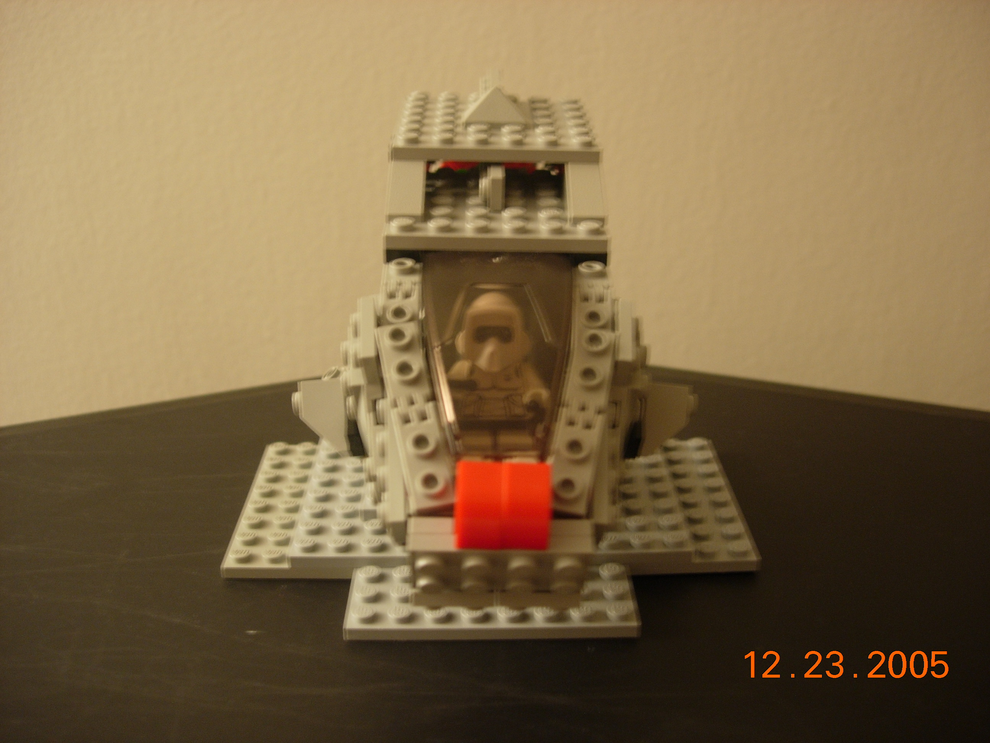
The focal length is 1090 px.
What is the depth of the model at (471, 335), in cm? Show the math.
Edges: (492, 85), (488, 638)
Physical size: about 13.5 cm
Size in pixels = sqrt((492 - 488)^2 + (638 - 85)^2) = 553 px
Depth = focal length * physical size / size in pixels = 1090 * 13.5 / 553 = 26.6 cm
